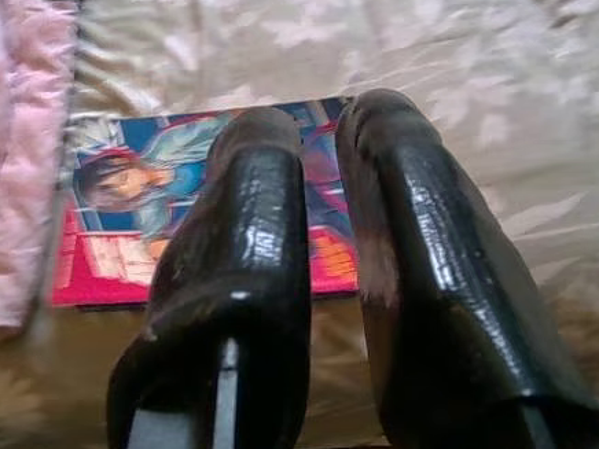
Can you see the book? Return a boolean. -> True
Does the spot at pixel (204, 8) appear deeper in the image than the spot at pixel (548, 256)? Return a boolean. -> True
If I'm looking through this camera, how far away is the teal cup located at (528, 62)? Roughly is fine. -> This photo doesn't show any teal cup.
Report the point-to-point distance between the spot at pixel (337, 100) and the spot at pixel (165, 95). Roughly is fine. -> About 14 centimeters, straight-line.
